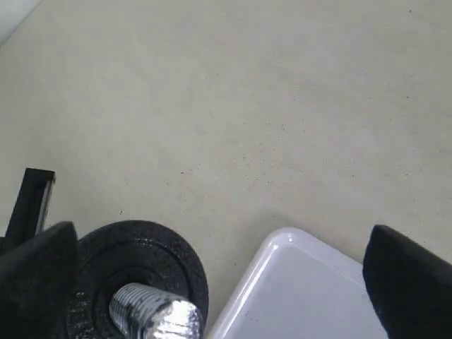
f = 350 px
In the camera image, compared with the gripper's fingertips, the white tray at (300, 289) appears lower.
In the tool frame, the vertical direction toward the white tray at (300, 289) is down.
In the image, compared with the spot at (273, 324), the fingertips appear higher.
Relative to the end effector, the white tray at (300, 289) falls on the right.
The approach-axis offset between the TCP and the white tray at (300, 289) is 17.0 centimeters.
